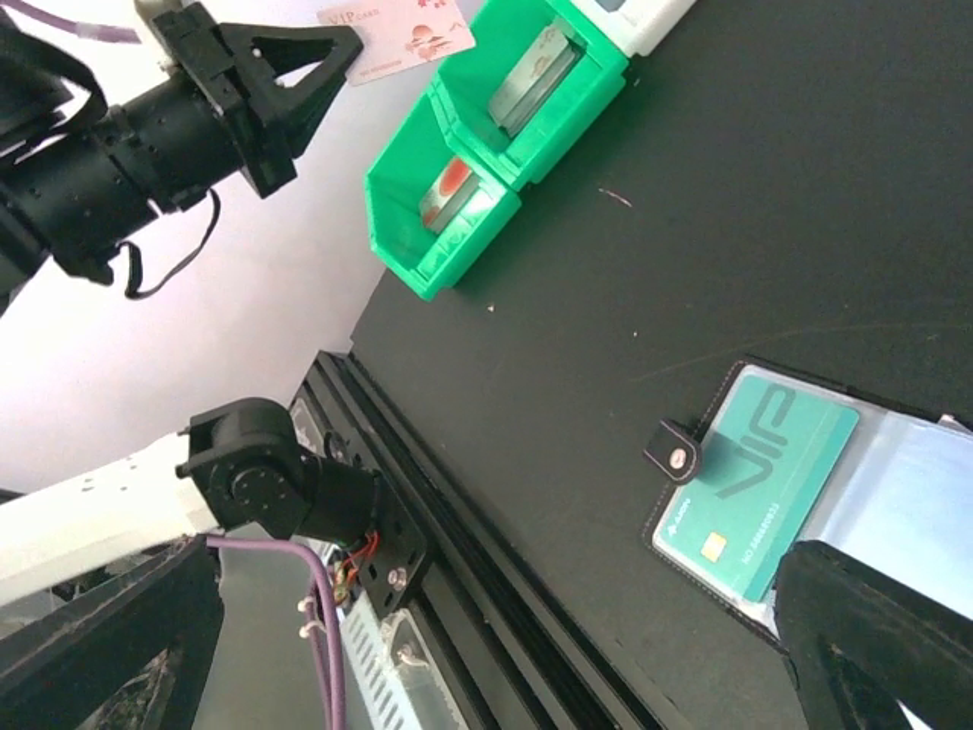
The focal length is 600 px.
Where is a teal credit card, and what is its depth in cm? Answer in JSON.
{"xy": [776, 441], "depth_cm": 24.8}
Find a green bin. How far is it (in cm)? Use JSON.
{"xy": [467, 79], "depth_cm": 55.7}
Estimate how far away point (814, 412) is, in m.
0.241
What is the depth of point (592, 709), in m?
0.279
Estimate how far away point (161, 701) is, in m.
0.081
